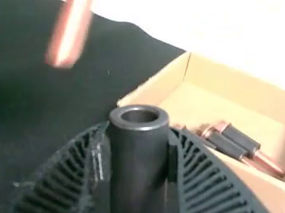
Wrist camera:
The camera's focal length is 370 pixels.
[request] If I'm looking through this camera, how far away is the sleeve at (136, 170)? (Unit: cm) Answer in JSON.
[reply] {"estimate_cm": 12.3}
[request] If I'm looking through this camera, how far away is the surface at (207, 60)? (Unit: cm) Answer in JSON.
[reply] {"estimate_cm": 39.6}
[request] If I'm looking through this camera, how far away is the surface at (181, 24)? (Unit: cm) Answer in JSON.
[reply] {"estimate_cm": 47.6}
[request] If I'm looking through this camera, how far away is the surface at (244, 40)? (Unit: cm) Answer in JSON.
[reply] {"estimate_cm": 44.2}
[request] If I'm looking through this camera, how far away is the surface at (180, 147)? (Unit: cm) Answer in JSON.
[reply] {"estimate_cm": 12.0}
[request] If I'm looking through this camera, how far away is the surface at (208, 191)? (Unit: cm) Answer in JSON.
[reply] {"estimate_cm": 9.8}
